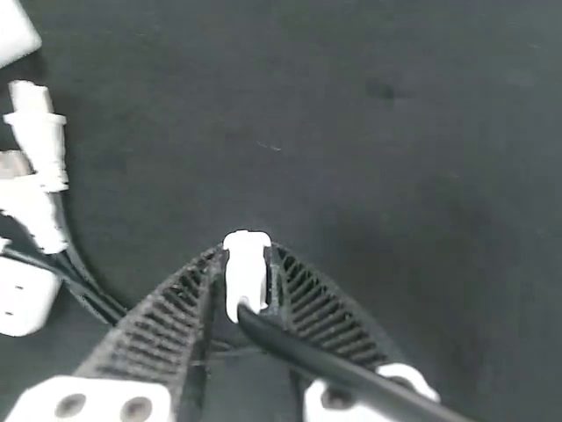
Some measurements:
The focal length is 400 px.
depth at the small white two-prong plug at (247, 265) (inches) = 4.8
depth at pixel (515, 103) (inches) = 10.2
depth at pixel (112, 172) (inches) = 8.3
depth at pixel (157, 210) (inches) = 8.4
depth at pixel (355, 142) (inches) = 9.4
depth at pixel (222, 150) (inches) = 8.8
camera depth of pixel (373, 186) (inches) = 9.3
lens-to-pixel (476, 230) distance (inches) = 9.6
